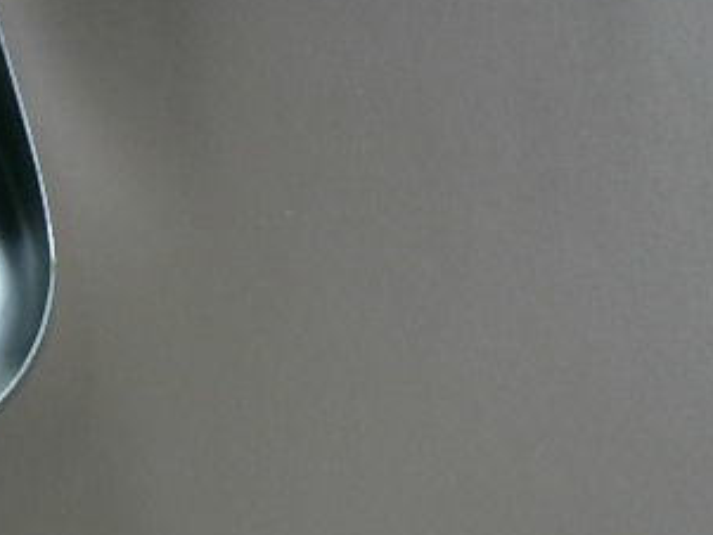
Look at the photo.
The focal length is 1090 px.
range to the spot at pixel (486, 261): 13 inches
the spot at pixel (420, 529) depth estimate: 13 inches
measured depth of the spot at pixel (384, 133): 13 inches
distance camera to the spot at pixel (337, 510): 13 inches
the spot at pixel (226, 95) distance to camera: 12 inches
